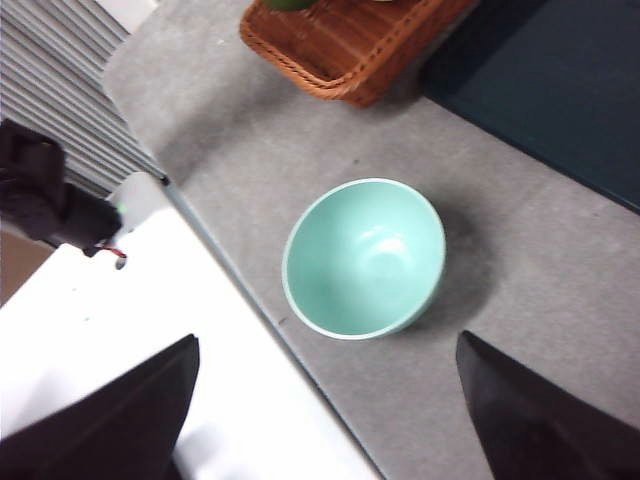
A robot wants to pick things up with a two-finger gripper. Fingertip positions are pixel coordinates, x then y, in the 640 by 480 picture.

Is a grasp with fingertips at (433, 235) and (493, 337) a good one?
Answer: No

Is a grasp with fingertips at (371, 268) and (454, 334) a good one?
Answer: Yes

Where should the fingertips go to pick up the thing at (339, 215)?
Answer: [[305, 333], [362, 274]]

